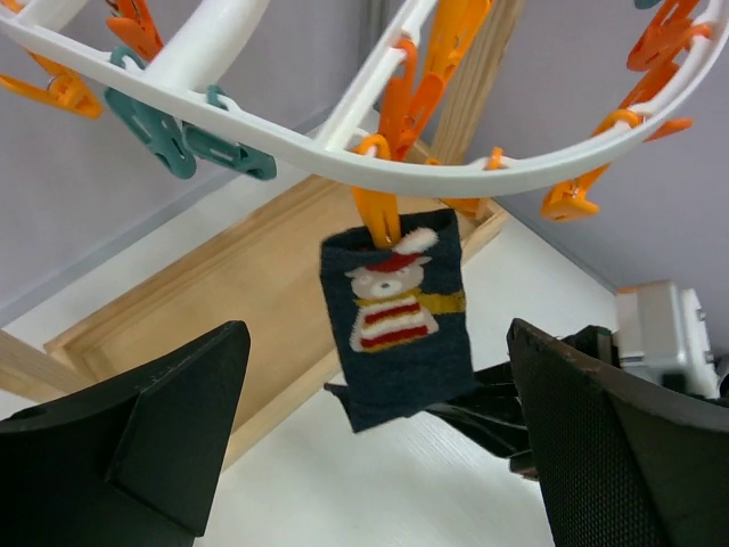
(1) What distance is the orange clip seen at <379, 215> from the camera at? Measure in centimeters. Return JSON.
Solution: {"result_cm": 21.4}
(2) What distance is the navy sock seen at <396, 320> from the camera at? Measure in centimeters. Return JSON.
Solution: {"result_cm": 25.3}
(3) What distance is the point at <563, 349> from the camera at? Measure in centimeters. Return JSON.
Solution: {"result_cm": 11.3}
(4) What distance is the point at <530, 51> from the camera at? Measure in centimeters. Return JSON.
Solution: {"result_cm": 57.1}
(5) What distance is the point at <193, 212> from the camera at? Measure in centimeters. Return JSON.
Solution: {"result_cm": 66.1}
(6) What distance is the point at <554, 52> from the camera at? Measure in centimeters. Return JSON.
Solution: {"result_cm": 54.9}
